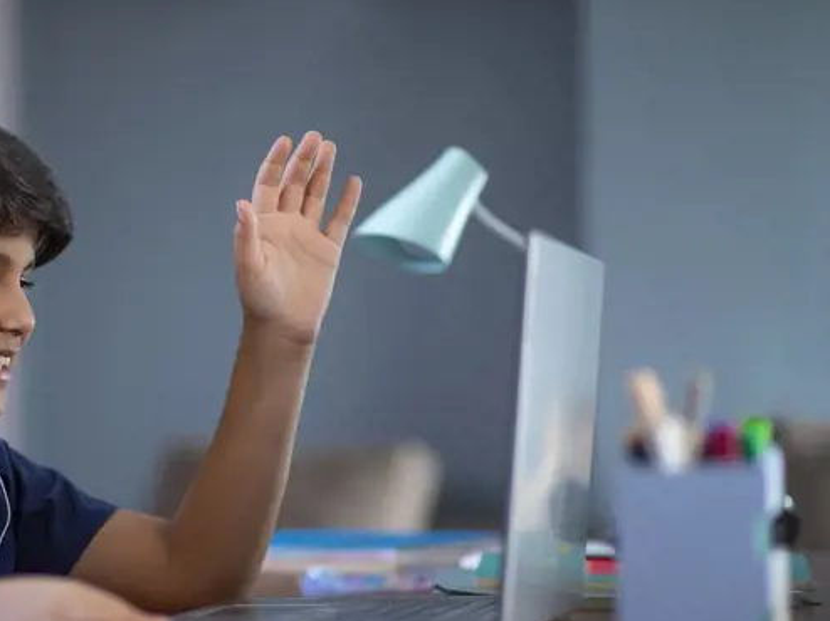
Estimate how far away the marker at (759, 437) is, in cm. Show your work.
Edge pixels: (752, 416), (752, 458)
True span across the line of sight ≈ 2.1 cm
Span in the image = 458 - 416 = 42 px
Focal length ≈ 3560 px
Depth = focal length × true span / span in the image = 3560 × 2.1 / 42 = 178.0 cm
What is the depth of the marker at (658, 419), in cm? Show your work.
Edge pixels: (639, 367), (682, 471)
True span across the line of sight ≈ 5.7 cm
Span in the image = √((682 - 639)² + (471 - 367)²) = 113 px
Depth = focal length × true span / span in the image = 3560 × 5.7 / 113 = 179.6 cm
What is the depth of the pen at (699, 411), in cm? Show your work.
Edge pixels: (708, 369), (693, 455)
True span across the line of sight ≈ 4.5 cm
Span in the image = √((708 - 693)² + (455 - 369)²) = 87 px
Depth = focal length × true span / span in the image = 3560 × 4.5 / 87 = 184.1 cm
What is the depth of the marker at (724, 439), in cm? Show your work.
Edge pixels: (702, 449), (742, 450)
True span across the line of sight ≈ 2.0 cm
Span in the image = √((742 - 702)² + (450 - 449)²) = 40 px
Depth = focal length × true span / span in the image = 3560 × 2.0 / 40 = 178.0 cm
